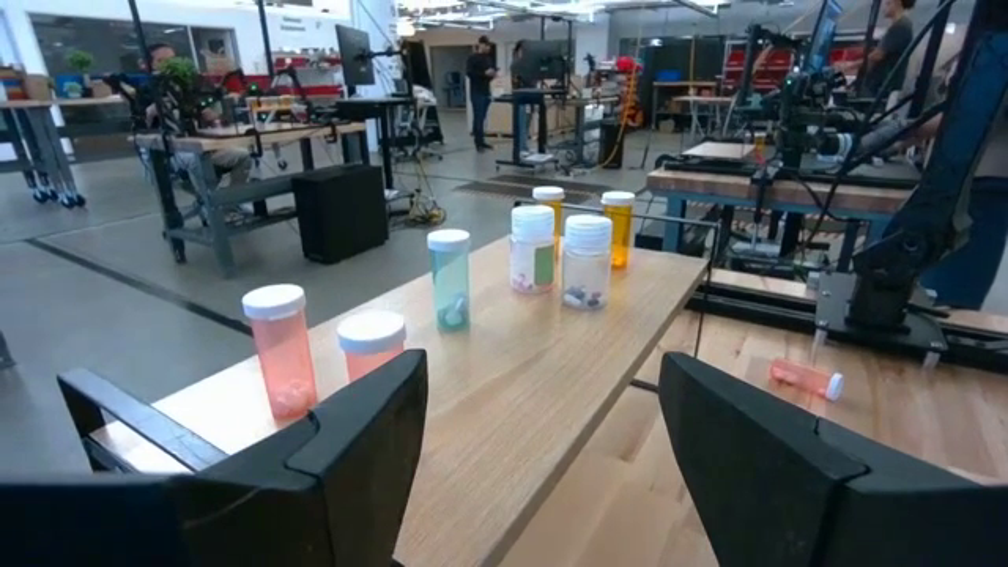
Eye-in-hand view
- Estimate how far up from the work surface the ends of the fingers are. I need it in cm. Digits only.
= 9.3
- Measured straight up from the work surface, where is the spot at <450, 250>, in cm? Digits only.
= 5.4
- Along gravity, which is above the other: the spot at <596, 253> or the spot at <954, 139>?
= spot at <954, 139>
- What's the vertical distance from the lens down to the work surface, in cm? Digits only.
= 15.2
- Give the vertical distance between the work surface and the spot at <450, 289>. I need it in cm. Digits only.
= 2.8
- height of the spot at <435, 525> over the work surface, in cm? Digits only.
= 0.0
